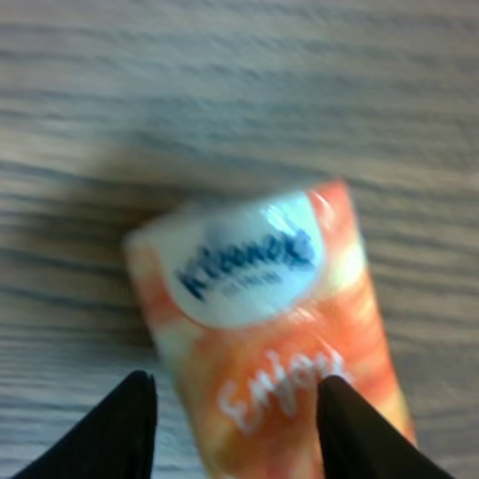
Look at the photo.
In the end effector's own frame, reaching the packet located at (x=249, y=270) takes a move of 0.1 inches to the right, 1.2 inches up and 0.1 inches forward.
